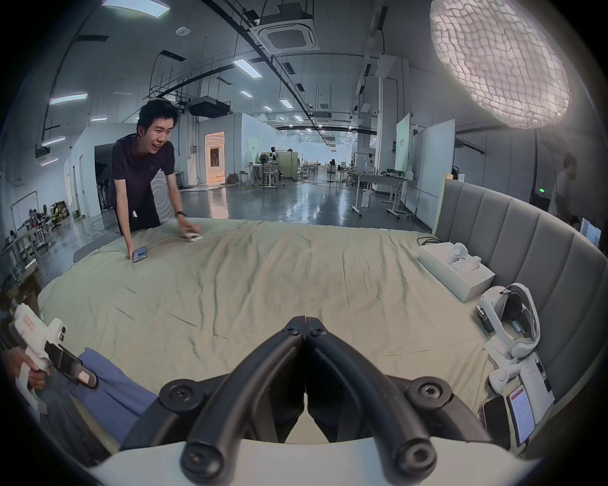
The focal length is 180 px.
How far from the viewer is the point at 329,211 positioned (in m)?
3.352

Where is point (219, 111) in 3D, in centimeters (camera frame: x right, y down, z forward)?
(-330.7, -519.7, 537.0)

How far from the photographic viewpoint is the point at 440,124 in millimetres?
1894

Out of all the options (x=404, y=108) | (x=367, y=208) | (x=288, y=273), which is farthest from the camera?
(x=404, y=108)

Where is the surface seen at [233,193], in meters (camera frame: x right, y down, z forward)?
(-2.123, -1.510, 5.036)

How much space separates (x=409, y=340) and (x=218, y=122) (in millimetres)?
8440

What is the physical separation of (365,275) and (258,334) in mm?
381

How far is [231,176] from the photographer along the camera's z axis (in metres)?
6.468

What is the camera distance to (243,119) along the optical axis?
5737 millimetres

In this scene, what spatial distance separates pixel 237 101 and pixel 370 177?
6668 millimetres

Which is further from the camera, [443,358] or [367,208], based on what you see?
[367,208]

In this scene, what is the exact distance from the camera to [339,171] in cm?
631.0

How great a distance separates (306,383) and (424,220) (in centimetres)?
348.9

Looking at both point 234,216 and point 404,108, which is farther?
point 404,108

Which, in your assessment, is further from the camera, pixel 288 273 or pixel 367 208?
pixel 367 208

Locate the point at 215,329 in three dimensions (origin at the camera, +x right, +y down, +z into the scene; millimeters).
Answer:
(-198, 193, 343)

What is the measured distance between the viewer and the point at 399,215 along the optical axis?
10.088 feet

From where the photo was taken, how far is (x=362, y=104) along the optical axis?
17.675 ft

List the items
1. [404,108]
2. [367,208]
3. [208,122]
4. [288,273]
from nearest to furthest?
[288,273]
[367,208]
[404,108]
[208,122]

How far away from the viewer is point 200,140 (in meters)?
6.105

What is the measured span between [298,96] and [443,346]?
27.111 feet

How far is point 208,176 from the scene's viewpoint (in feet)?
22.034

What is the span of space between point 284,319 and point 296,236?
0.491 meters
